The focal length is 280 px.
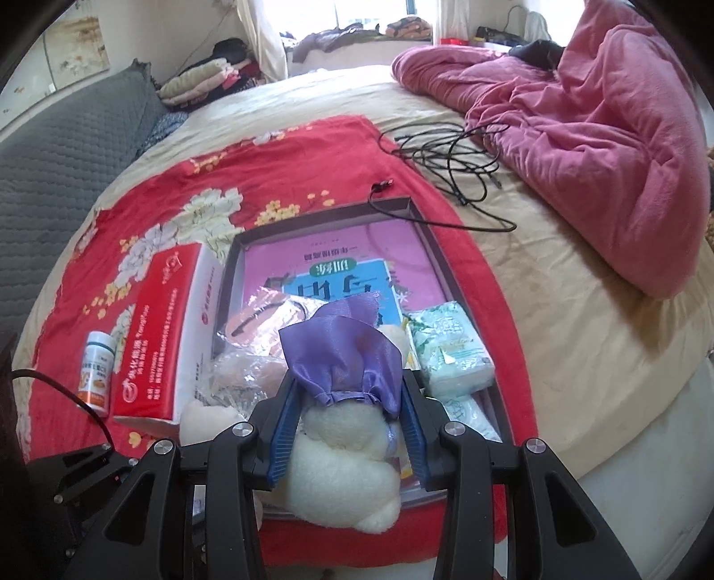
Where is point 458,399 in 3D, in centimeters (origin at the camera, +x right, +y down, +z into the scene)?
(7.5, 6.6, 17.4)

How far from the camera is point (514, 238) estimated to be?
30.2 cm

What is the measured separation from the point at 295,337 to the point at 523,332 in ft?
0.757

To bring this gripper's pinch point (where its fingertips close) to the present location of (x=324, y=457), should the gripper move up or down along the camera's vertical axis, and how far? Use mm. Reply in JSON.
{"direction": "down", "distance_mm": 19}

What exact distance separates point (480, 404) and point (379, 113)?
28.75 inches

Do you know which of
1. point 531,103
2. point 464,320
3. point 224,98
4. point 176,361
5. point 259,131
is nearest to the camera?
point 176,361

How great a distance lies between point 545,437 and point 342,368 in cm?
21.4

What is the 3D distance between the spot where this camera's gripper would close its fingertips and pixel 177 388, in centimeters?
13.6

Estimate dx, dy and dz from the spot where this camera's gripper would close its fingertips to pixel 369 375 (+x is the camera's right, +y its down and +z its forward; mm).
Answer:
(6, -10, -28)

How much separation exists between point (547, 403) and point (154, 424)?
331mm

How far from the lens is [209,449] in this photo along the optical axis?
0.064 m

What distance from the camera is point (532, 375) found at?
21.0cm

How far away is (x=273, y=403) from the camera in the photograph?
0.299 feet

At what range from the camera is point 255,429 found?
0.076 meters

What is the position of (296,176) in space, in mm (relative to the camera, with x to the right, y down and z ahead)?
(-97, -225, 439)

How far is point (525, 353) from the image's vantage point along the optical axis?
222mm

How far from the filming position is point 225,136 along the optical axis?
691mm

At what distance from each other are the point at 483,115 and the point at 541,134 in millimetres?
177

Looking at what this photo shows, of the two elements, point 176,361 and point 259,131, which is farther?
point 259,131

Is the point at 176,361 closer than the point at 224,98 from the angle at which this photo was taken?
Yes

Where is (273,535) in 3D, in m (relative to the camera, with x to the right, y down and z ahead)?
(-0.064, 0.190, 0.161)

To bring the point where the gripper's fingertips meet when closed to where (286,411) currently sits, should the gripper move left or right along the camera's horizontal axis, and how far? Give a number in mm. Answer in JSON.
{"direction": "left", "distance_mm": 24}

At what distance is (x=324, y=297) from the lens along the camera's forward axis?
0.279 m

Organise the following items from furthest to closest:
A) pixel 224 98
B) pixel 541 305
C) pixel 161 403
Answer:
pixel 224 98 > pixel 541 305 > pixel 161 403

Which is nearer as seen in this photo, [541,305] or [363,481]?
[363,481]

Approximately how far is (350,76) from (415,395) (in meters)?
1.500

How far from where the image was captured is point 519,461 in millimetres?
62
